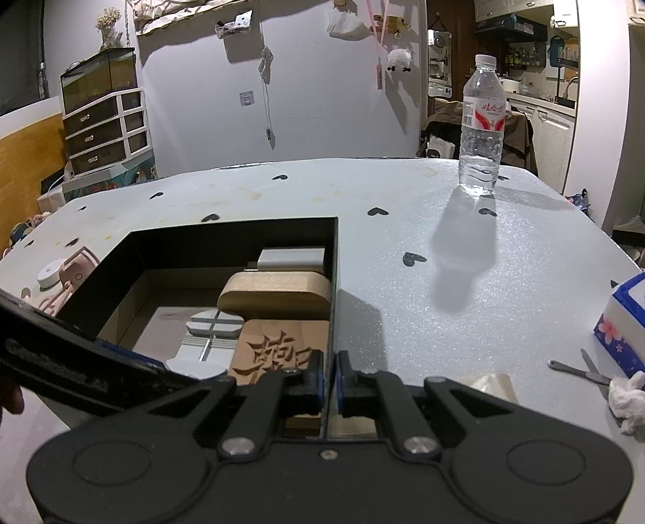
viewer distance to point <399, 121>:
108 cm.
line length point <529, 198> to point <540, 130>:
183 cm.
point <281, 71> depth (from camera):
100 cm.
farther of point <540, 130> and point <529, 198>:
Point <540, 130>.
